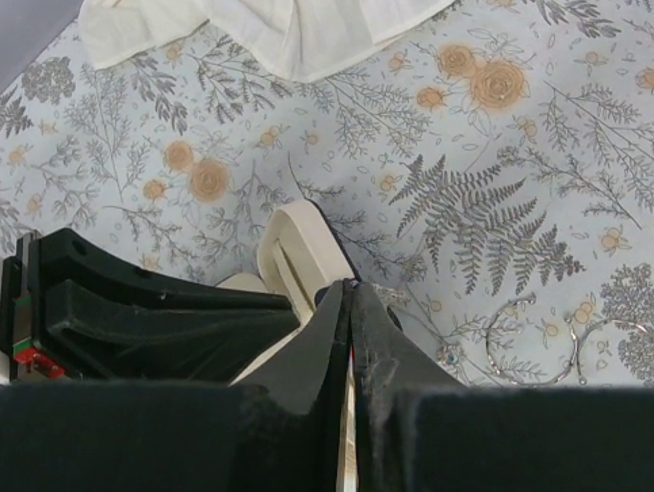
From the viewpoint of this photo, the spot at pixel (53, 258) is 22.5cm away.
Along the depth axis, the spot at pixel (228, 54) lies beyond the spot at pixel (438, 312) by 8.0cm.
In the real scene, the spot at pixel (53, 258) and the spot at pixel (585, 49) are separated by 40.6cm, point to point.
From the viewpoint of this photo, the spot at pixel (585, 49) is 41.0cm away.
